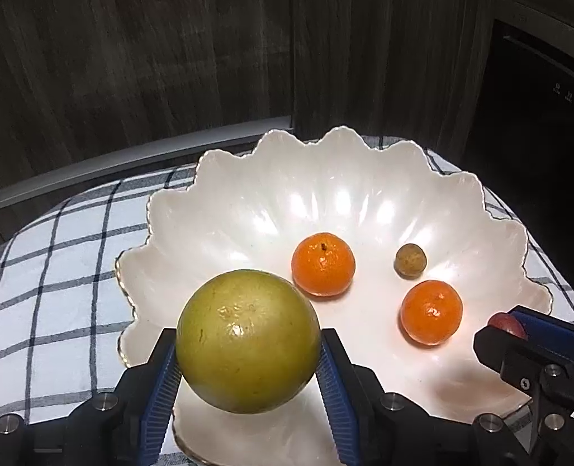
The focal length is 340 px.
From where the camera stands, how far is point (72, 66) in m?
0.377

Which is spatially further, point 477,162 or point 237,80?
point 477,162

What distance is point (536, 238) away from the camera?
553 mm

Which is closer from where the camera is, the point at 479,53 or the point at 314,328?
the point at 314,328

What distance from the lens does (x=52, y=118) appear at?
414 mm

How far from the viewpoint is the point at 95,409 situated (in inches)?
2.47

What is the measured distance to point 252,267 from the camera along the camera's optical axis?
0.275 m

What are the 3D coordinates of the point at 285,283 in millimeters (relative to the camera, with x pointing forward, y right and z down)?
(106, 0, 16)

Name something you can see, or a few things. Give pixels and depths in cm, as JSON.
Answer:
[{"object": "small brown fruit", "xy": [409, 260], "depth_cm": 25.5}, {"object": "checked cloth", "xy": [45, 317], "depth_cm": 23.2}, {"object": "red oblong fruit", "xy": [506, 324], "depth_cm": 13.1}, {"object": "large green-yellow fruit", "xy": [248, 351], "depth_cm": 8.7}, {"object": "white scalloped bowl", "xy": [252, 183], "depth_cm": 29.5}]

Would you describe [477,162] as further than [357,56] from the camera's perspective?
Yes

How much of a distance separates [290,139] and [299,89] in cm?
27.9

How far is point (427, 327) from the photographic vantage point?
20.9cm

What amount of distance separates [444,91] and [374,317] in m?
0.583

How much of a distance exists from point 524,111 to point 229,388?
26.67 inches

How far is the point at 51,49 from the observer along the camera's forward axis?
34.5 cm

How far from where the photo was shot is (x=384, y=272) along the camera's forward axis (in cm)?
27.1

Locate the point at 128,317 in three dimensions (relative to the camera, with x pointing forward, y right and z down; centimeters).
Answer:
(24.1, -12.2, 6.5)

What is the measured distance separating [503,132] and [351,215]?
499mm
